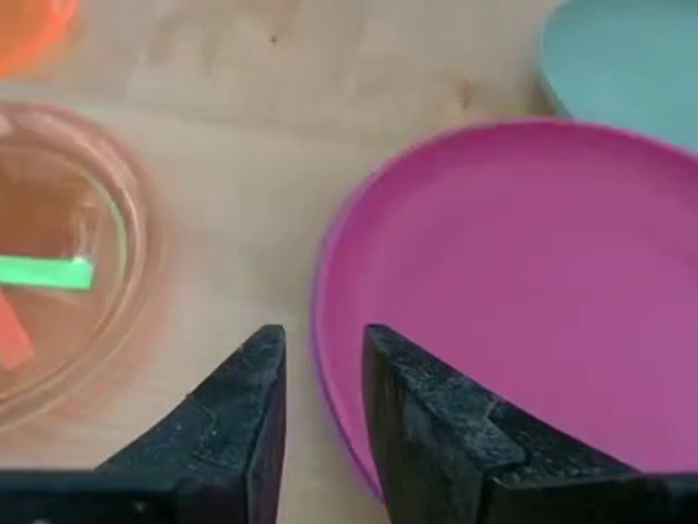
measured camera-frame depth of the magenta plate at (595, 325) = 9.4 inches
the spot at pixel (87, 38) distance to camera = 14.0 inches
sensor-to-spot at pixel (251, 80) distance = 14.1 inches
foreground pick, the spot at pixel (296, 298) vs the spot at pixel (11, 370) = The spot at pixel (11, 370)
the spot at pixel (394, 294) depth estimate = 9.1 inches
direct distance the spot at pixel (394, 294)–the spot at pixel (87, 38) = 10.7 inches
